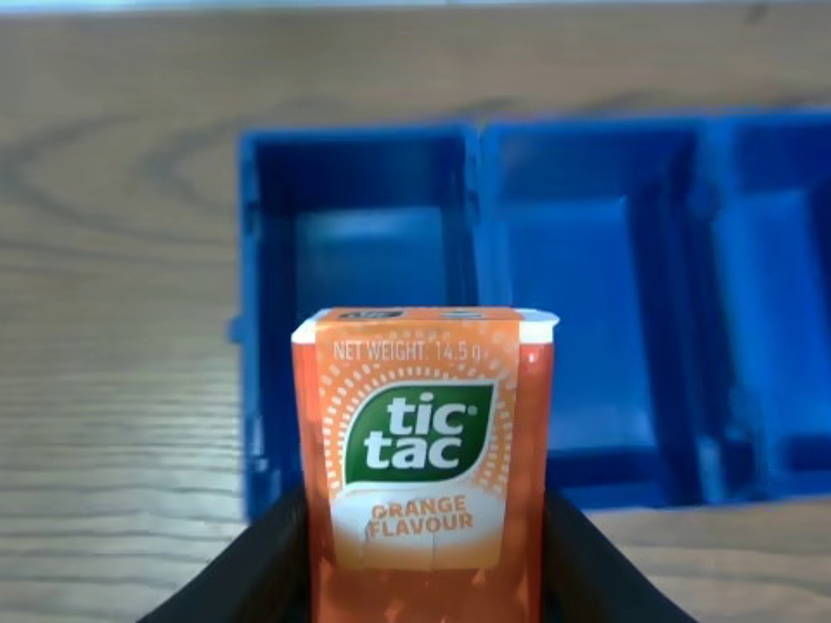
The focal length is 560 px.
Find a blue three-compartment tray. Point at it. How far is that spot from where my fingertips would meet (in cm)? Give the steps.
Where the fingertips would meet: pixel (415, 520), depth ~ 9.6 cm
Blue three-compartment tray: pixel (734, 243), depth ~ 22.5 cm
Ahead = object depth - fingertip depth = 22.5 - 9.6 = 12.9 cm
Right of the fingertips ~ 12.9 cm
Down from the fingertips ~ -6.4 cm
Total distance = sqrt(ahead**2 + right**2 + down**2) = sqrt(12.9**2 + 12.9**2 + (-6.4)**2) = 19.3 cm
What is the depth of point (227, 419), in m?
0.283
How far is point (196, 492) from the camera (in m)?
0.276
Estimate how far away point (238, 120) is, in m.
0.314
